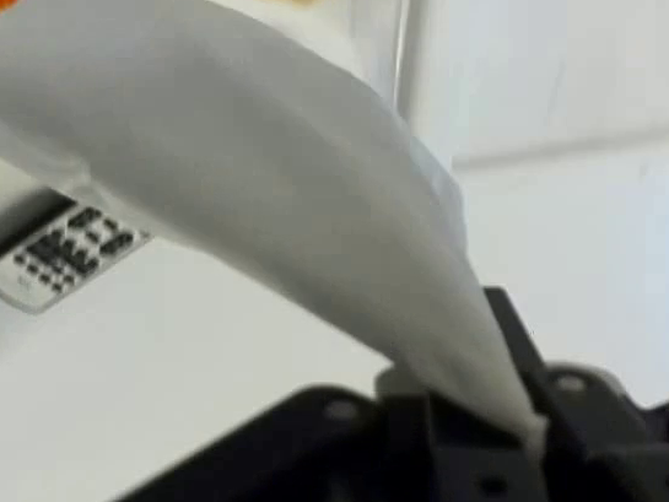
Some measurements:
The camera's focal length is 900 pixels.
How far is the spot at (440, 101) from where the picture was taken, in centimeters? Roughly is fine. That's 39 centimeters.
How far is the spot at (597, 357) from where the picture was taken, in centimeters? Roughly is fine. That's 80 centimeters.
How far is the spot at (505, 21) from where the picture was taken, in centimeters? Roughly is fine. That's 37 centimeters.
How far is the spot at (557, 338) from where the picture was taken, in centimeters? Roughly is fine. That's 76 centimeters.
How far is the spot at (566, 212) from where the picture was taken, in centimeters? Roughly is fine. That's 66 centimeters.
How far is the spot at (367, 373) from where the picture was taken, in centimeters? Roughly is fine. That's 72 centimeters.
